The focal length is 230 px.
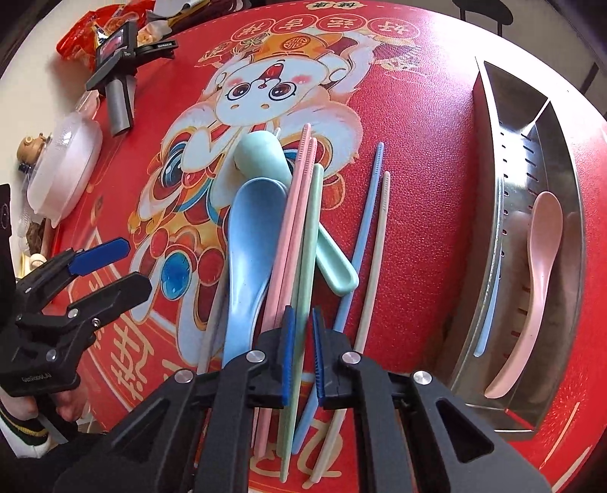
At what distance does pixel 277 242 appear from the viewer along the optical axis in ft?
0.45

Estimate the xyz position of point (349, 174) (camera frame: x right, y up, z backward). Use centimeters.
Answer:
(3.3, 5.4, -15.3)

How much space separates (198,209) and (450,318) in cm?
20.0

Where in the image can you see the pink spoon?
(539, 265)

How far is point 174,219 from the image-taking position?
7.15 inches

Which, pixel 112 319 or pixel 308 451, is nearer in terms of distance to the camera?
pixel 112 319

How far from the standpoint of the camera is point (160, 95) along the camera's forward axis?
0.817 feet

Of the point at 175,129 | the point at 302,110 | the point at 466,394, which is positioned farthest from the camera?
the point at 175,129

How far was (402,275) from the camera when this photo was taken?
0.433 ft

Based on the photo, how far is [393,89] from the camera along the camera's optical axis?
159 millimetres

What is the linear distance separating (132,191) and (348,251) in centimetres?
24.2

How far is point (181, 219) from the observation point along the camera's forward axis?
0.18m

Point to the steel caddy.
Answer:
[505,113]

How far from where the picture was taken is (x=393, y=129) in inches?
5.97

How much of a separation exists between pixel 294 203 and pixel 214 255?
0.246 feet

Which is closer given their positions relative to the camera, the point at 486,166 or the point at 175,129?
the point at 486,166

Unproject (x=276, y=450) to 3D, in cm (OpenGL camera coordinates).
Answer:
(-1.7, -13.9, -11.9)

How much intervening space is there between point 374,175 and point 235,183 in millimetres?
105

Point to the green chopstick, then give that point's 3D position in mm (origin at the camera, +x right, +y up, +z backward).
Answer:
(309, 242), at (4, 5, -130)

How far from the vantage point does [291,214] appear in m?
0.13
